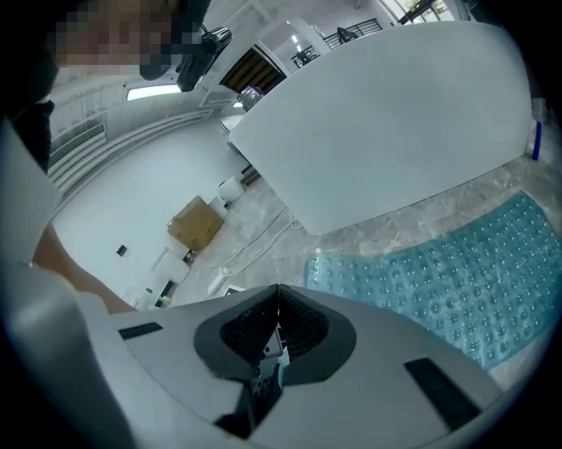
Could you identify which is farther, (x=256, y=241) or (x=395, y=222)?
(x=256, y=241)

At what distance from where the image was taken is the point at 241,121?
348mm

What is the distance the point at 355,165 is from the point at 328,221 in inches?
10.25

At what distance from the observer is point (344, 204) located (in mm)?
480

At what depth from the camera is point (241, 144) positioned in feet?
1.327

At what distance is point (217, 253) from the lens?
1.360 meters

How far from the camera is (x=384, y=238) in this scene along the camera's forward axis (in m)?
0.408

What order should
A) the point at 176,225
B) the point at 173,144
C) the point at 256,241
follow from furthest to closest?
1. the point at 173,144
2. the point at 176,225
3. the point at 256,241

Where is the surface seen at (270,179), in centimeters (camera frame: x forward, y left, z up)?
(48.8, 4.7, 15.8)

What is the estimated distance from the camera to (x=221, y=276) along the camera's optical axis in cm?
87.0

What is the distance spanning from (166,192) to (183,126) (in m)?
2.020

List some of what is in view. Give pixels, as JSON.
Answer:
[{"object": "mat", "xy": [448, 279]}]

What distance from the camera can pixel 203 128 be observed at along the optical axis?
3121 mm

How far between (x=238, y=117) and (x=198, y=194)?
4.024 m

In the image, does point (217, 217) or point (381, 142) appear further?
point (217, 217)

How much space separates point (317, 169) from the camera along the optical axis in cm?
41.3

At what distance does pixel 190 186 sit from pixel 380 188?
3377mm

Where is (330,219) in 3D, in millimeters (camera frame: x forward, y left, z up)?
(547, -205, 5)
